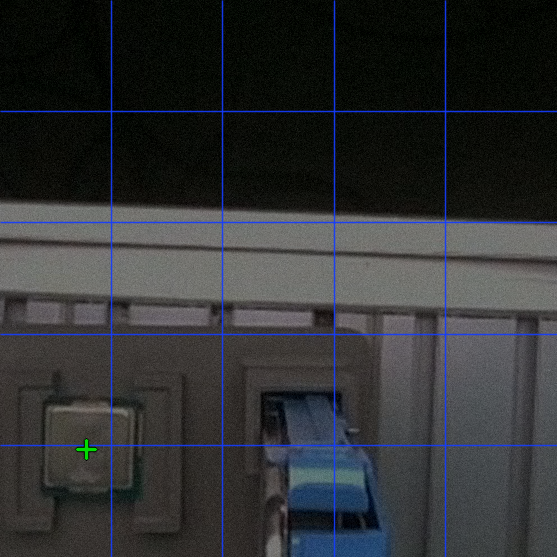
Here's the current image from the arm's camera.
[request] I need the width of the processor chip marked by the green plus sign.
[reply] About 3.6 centimetres.
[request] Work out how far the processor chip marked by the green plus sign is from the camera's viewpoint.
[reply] About 32.1 centimetres.
